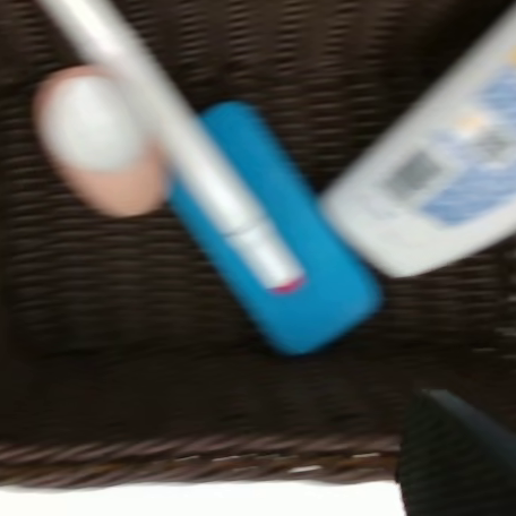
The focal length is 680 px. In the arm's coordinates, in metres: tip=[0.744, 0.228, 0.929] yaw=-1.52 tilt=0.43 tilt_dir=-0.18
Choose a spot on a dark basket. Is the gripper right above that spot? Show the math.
Dark basket: pixel (101, 360)
Spot straight below the gripper: (127, 323)
Error right in the picture ≈ -0.012 m
Error up in the picture ≈ -0.014 m
Picture right, in the arm's axes = (cos(yaw), sin(yaw)) = (cos(-1.52), sin(-1.52)) = (0.051, -0.999)
Picture up, in the arm's axes = (-sin(yaw), cos(yaw)) = (0.999, 0.051)
Move = error right * picture right + error up * picture up = -0.012 * (0.051, -0.999) + (-0.014) * (0.999, 0.051) = (-0.015, 0.011) m
Goal = tip + move = (0.744, 0.228) + (-0.015, 0.011) = (0.729, 0.239) m
Length of the move = sqrt((-0.015)^2 + 0.011^2) = 0.019 m
Lined up (within 0.02 m)? 0.019 < 0.02, so yes
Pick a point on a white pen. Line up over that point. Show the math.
White pen: pixel (75, 1)
Spot straight below the gripper: (127, 323)
Error right in the picture ≈ -0.022 m
Error up in the picture ≈ 0.125 m
Picture right, in the arm's axes = (cos(yaw), sin(yaw)) = (cos(-1.52), sin(-1.52)) = (0.051, -0.999)
Picture up, in the arm's axes = (-sin(yaw), cos(yaw)) = (0.999, 0.051)
Move = error right * picture right + error up * picture up = -0.022 * (0.051, -0.999) + 0.125 * (0.999, 0.051) = (0.124, 0.028) m
Goal = tip + move = (0.744, 0.228) + (0.124, 0.028) = (0.868, 0.256) m
Length of the move = sqrt(0.124^2 + 0.028^2) = 0.127 m
Lined up before the move (within 0.02 m)? 0.127 >= 0.02, so no
